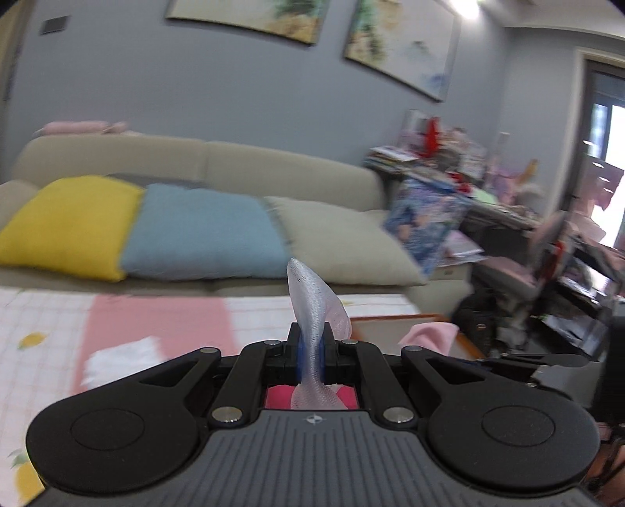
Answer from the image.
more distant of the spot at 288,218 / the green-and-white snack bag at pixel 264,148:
no green-and-white snack bag in view
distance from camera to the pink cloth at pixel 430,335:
9.1 in
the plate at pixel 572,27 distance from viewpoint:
can't see any plate
